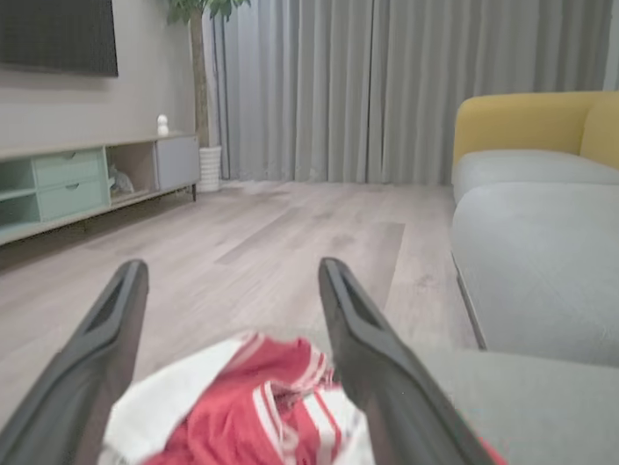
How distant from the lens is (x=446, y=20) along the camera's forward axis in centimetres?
343.3

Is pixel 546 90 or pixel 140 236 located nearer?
pixel 140 236

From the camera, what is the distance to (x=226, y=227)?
2.385m

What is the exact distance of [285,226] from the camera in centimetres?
239.0

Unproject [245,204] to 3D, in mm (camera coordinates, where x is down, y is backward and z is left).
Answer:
(-194, -2958, 446)

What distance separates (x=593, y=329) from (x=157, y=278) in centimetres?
138.9

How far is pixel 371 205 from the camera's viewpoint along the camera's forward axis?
115.76 inches

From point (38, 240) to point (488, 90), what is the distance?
328.7 cm

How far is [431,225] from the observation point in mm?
2427

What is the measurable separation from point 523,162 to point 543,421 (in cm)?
197.7

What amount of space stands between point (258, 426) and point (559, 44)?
150.35 inches

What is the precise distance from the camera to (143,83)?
291.1 cm

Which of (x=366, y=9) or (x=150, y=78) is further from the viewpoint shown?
(x=366, y=9)

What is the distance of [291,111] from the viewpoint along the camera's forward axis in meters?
3.851

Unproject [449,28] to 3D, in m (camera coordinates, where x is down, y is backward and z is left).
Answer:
(-1.527, -3.439, -1.034)

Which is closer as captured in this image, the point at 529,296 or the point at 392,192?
the point at 529,296

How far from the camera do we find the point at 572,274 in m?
0.747

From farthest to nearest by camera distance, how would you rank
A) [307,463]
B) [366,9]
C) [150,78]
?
[366,9]
[150,78]
[307,463]

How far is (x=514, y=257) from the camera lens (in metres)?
0.919

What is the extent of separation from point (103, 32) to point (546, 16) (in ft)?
9.907

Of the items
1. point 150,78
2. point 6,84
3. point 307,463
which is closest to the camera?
point 307,463

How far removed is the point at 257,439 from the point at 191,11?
3480mm

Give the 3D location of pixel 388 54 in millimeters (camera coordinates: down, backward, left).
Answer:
(-1408, -3574, -611)
